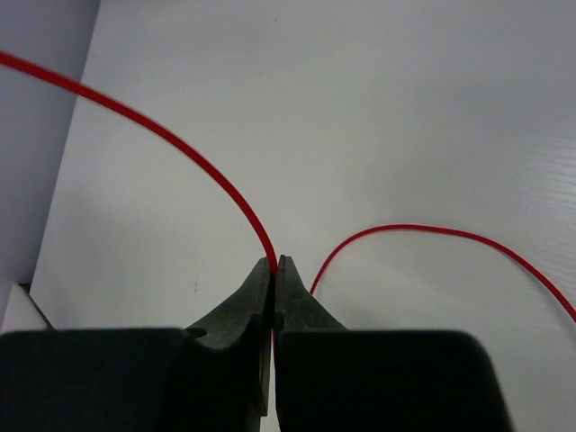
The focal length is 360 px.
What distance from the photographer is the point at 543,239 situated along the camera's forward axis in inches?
7.07

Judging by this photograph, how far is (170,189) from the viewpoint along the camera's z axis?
39.2cm

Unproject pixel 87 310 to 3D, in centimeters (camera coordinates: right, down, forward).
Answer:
(-27.6, 12.6, 48.1)

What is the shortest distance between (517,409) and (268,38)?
1.083ft

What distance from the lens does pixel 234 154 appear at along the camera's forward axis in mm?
333

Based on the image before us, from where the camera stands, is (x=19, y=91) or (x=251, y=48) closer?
(x=251, y=48)

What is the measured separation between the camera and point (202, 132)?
37.0 centimetres

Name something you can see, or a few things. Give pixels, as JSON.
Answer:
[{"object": "cable", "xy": [180, 148]}]

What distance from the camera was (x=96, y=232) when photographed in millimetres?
491

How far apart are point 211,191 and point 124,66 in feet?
0.968

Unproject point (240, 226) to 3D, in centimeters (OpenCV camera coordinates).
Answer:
(-4.3, 0.7, 31.6)

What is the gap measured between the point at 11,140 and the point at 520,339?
2.485 ft

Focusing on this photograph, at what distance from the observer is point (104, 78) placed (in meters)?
0.541

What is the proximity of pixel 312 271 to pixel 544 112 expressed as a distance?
170mm

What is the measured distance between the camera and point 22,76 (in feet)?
1.932

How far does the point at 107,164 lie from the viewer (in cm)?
49.7

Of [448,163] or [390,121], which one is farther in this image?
[390,121]
